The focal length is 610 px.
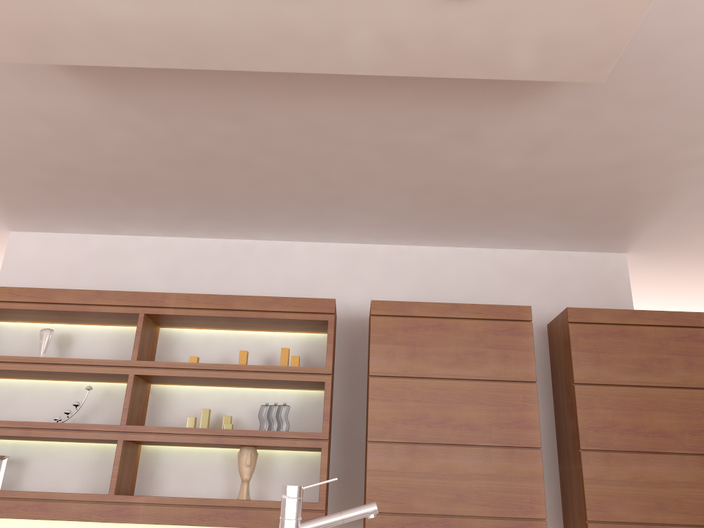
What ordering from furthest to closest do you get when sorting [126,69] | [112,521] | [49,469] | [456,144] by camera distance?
[49,469] → [112,521] → [456,144] → [126,69]

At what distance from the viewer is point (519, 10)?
186cm

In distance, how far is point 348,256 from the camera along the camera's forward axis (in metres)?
3.92

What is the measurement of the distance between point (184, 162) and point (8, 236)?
70.3 inches

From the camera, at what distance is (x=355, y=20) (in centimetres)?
193

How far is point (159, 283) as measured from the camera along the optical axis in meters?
3.85

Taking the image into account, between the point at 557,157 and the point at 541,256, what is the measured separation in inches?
45.6

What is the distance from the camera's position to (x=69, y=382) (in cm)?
355

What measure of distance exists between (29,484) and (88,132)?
1.97m

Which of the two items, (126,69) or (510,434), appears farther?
(510,434)

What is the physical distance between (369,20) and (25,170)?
2.20m

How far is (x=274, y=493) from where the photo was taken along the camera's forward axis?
3.34 metres

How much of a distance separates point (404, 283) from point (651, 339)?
1437mm

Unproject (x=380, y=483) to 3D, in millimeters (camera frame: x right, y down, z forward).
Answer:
(144, 1108, 3076)

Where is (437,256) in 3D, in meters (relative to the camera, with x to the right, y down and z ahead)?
(0.55, -0.05, 3.93)

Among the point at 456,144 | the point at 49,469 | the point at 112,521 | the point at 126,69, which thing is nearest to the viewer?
the point at 126,69

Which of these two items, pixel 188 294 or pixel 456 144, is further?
pixel 188 294

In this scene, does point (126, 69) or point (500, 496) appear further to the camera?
point (500, 496)

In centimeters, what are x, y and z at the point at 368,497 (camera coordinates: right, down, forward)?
(8, 117, 305)

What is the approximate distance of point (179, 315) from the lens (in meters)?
3.40

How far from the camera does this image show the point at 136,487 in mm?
3345

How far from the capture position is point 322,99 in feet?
8.33

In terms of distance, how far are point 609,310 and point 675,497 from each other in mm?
995
